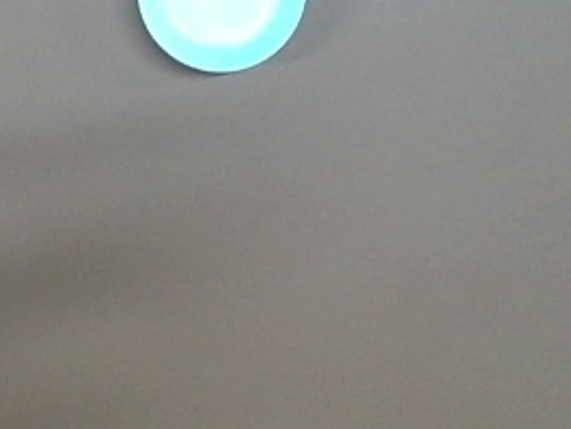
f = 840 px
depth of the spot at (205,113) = 64.3 centimeters.
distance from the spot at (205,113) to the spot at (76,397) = 26.5 centimeters.
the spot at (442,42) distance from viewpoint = 64.9 centimeters.
